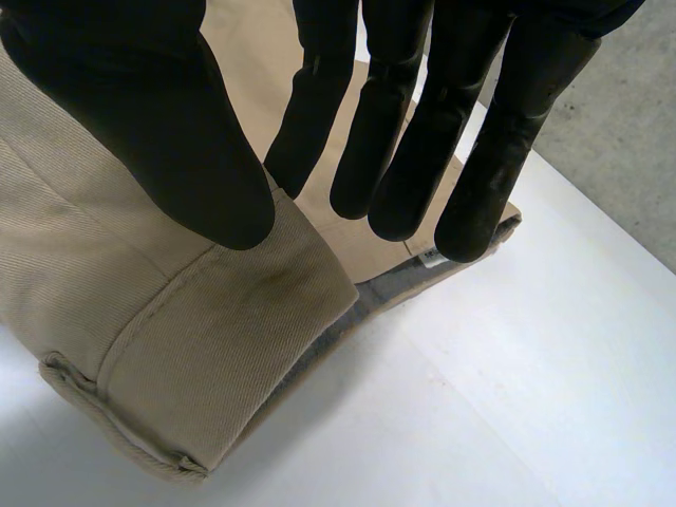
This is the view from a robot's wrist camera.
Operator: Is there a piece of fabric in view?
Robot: Yes, there is.
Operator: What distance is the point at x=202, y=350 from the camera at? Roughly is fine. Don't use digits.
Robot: twelve centimetres
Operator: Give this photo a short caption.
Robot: Black robot fingers over a tan garment
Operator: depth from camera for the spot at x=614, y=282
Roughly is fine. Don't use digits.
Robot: forty-five centimetres
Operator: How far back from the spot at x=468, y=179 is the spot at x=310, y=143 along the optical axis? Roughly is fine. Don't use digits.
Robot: three centimetres
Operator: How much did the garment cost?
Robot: The photo doesn't show its price, so I can't tell.
